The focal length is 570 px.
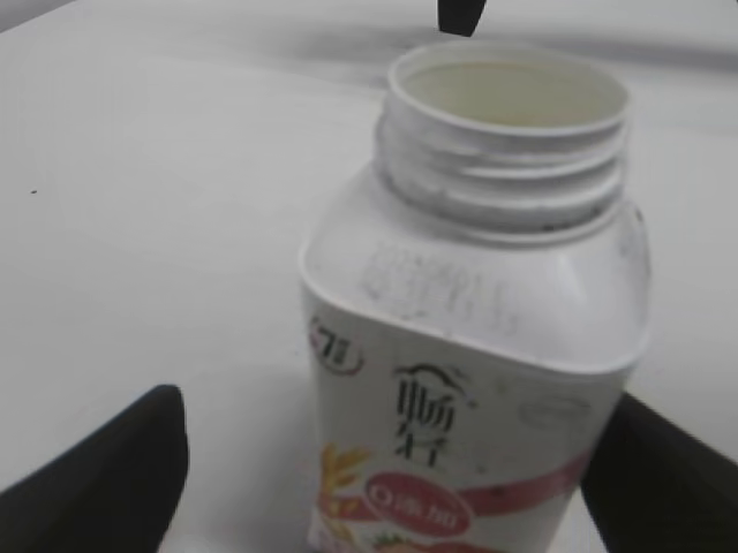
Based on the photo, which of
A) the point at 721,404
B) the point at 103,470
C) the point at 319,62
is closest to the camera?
the point at 103,470

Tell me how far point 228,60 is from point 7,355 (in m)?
0.259

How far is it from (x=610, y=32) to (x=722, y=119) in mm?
143

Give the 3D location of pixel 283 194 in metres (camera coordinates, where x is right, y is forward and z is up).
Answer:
(-0.041, 0.270, 0.030)

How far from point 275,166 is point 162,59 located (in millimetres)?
162

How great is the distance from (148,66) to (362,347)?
35.3 centimetres

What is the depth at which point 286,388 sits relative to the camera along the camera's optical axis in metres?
0.186

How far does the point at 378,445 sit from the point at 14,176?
259 mm

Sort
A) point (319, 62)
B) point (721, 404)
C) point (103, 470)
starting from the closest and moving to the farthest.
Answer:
point (103, 470), point (721, 404), point (319, 62)

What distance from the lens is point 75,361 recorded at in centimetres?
19.3

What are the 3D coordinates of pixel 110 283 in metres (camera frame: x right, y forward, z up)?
(-0.100, 0.221, -0.010)

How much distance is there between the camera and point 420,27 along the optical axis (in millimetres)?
450

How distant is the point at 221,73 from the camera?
37.4cm

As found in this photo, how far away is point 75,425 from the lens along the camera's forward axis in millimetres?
175

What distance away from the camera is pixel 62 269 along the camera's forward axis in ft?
0.747

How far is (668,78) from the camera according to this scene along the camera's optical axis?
384mm

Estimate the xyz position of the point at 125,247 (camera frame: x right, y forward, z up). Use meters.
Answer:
(-0.102, 0.238, 0.004)

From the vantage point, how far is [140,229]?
24.7 cm

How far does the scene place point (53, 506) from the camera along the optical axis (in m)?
0.073

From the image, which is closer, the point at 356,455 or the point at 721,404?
the point at 356,455

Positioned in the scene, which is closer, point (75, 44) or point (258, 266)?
point (258, 266)

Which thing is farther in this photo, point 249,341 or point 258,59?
point 258,59

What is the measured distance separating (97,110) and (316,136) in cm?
13.0
